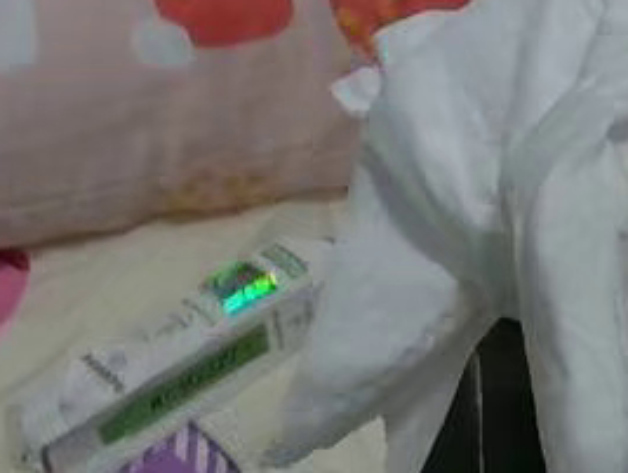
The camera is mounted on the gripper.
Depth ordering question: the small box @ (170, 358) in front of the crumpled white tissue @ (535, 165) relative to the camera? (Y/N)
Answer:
N
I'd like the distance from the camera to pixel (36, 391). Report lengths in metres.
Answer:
Its depth is about 0.369 m.
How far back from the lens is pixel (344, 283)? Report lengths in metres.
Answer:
Around 0.123 m.
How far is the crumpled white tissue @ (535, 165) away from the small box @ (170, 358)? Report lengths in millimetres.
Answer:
Estimated: 296 mm.
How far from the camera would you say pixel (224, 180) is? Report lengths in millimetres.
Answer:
It's roughly 431 mm from the lens.
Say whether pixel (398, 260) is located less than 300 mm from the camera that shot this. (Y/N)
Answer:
Y
